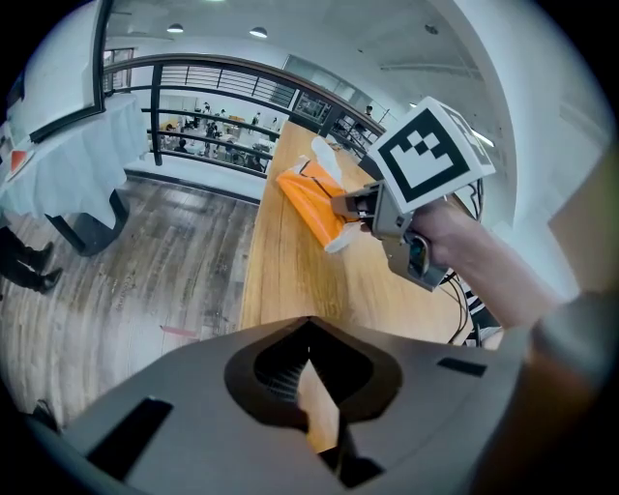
Can you tell how far the orange tissue pack is from the camera, in centimeters? Answer: 22.7
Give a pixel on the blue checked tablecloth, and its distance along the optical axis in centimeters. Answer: No blue checked tablecloth in this image
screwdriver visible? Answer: No
